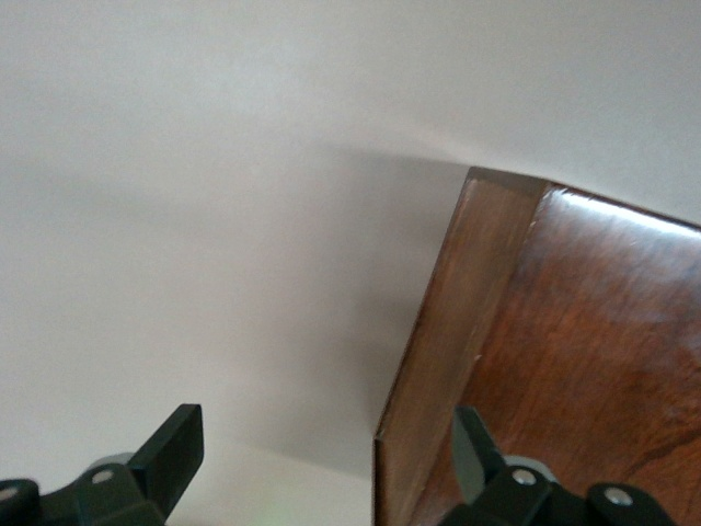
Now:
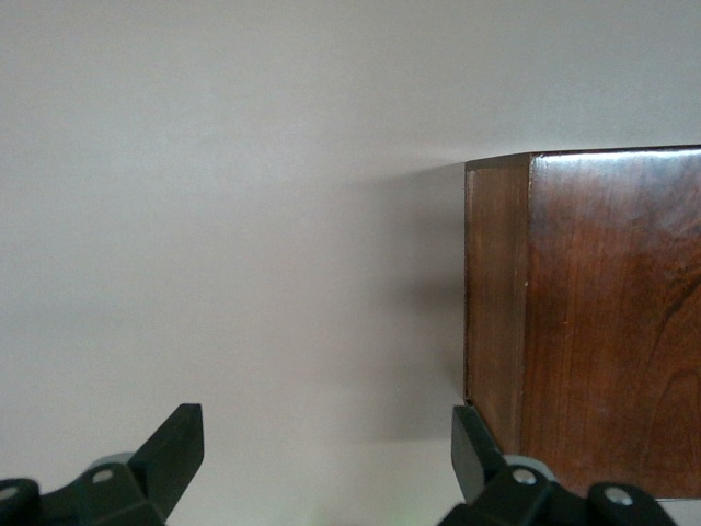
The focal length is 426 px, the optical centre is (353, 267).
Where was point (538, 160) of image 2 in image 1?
[556, 196]
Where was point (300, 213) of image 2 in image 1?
[252, 158]
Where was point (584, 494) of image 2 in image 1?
on the gripper
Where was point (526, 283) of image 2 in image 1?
[478, 355]
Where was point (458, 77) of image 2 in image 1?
[500, 55]
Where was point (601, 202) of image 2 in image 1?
[621, 284]
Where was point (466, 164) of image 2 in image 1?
[470, 169]
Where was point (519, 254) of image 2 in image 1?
[484, 313]
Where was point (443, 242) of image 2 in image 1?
[411, 253]
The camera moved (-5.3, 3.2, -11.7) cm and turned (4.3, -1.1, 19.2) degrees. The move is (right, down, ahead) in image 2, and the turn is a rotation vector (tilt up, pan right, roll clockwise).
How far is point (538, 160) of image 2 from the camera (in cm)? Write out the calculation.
Same point in image 1: (556, 196)
Lens distortion: small
Without the rotation = (556, 196) rotated by (-4.3, 1.1, -19.2) degrees = (533, 164)
Parallax in x = 533 - 538 = -5 px, too small to triangulate
Estimated depth: about 35.8 cm
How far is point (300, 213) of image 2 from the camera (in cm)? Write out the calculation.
Same point in image 1: (252, 158)
Lens distortion: small
Without the rotation = (252, 158) rotated by (-4.3, 1.1, -19.2) degrees = (237, 228)
Parallax in x = 237 - 300 = -63 px
Pixels from centre = 237 - 353 = -116 px
Depth = (focal length * move right - pixels from centre * move ahead) / parallax = (426 * (-5.3) - (-116) * (-11.7)) / (-63) = (-2257.8 - 1357.2) / (-63) = -3615 / (-63) = 57.4 cm
